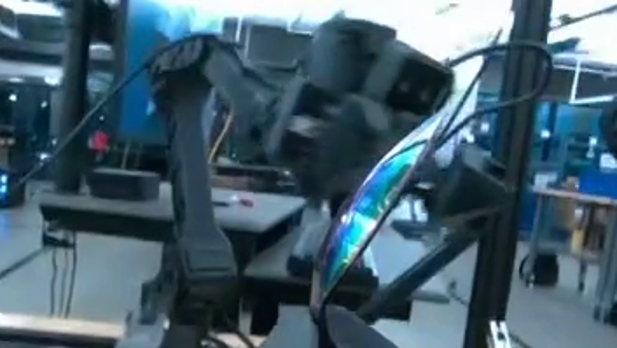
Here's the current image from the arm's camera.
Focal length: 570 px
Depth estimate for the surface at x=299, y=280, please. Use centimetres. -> 95.3cm
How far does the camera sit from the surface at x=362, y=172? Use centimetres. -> 37.6cm
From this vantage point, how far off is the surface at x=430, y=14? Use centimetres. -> 484.0cm
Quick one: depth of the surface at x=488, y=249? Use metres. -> 0.685m
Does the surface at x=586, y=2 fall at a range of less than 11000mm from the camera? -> yes
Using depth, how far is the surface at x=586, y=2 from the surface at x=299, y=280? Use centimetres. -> 443.2cm
